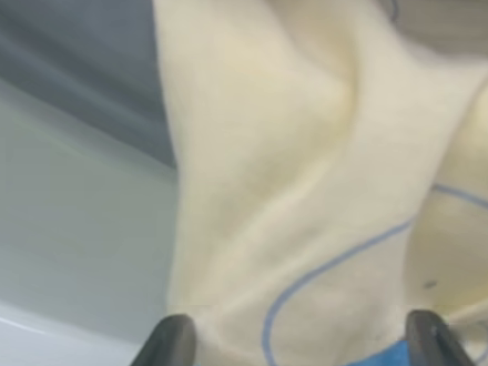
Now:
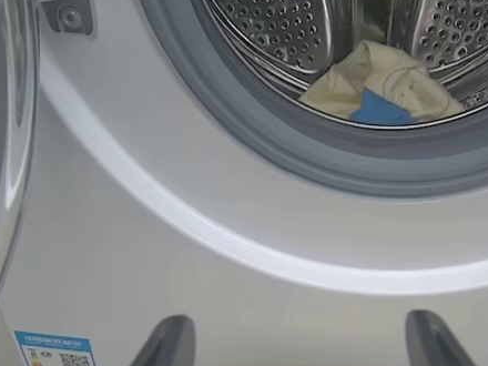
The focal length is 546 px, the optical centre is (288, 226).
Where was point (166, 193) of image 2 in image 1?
out of view
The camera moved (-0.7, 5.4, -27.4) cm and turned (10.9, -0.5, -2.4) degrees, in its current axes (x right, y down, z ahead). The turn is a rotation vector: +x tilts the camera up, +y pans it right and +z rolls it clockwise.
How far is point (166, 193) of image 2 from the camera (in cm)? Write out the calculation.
In image 1: out of view, so can't triangulate
Depth by eye ≈ 39.5 cm
